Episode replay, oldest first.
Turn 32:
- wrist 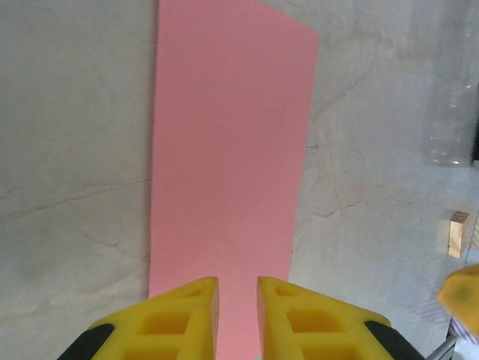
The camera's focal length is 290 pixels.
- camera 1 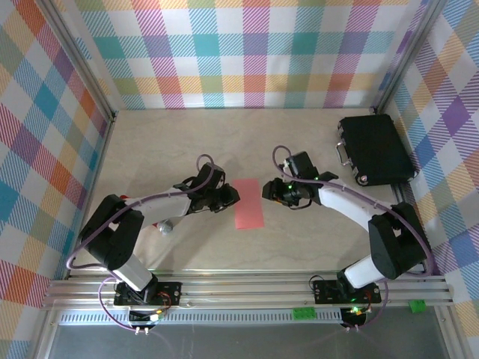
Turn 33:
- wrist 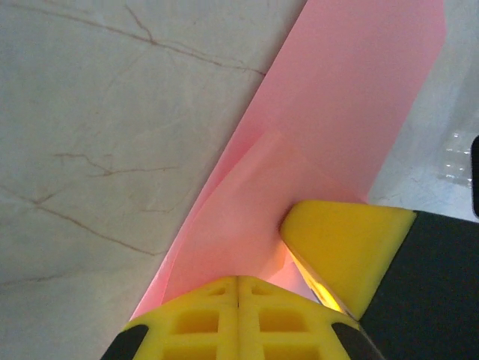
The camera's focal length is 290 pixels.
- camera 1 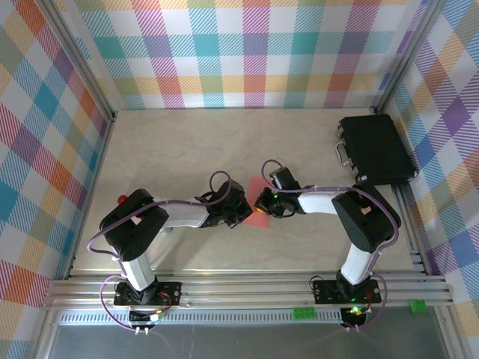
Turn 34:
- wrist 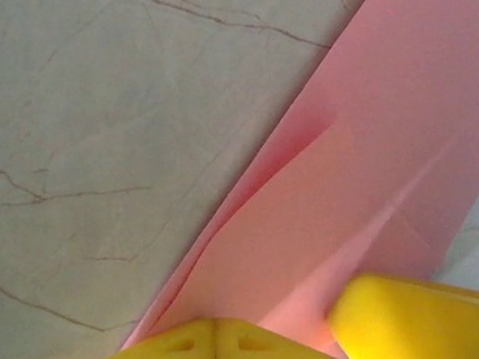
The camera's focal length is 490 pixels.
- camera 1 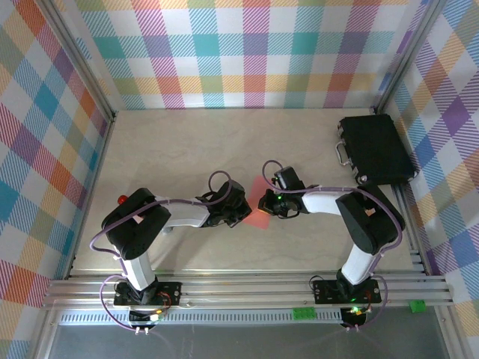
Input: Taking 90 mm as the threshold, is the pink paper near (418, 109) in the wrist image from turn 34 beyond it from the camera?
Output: Yes
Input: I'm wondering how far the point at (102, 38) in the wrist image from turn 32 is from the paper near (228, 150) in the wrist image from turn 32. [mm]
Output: 70 mm
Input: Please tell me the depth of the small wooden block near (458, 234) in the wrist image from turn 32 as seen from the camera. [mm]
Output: 401 mm
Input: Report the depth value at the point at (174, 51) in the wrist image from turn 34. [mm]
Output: 70 mm
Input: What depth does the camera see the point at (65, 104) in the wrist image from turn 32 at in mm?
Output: 98 mm
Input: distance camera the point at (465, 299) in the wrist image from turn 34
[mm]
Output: 105 mm
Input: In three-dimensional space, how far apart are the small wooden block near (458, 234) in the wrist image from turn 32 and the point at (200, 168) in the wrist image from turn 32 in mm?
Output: 426 mm
